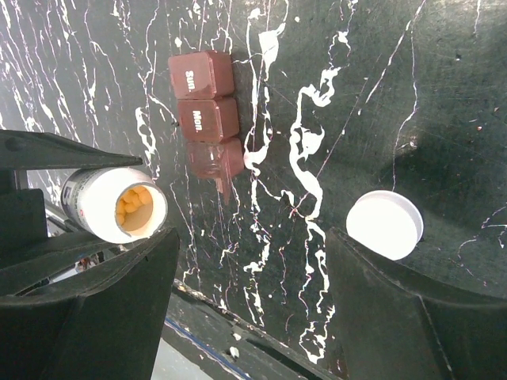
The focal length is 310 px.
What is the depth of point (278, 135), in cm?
20.4
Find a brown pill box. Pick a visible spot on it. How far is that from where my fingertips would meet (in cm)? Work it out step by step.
Where the fingertips would meet: pixel (250, 234), depth ≈ 14.9 cm
Brown pill box: pixel (201, 75), depth ≈ 19.4 cm
Forward = object depth - fingertip depth = 19.4 - 14.9 = 4.5 cm
Right of the fingertips ≈ -3.1 cm
Down from the fingertips ≈ -9.3 cm
Straight-line distance = sqrt(forward^2 + right^2 + down^2) = sqrt(4.5^2 + (-3.1)^2 + (-9.3)^2) = 10.8 cm
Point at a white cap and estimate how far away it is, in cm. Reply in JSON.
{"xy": [384, 221], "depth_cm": 16.9}
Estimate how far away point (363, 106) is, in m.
0.164
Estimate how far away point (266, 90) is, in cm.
19.7
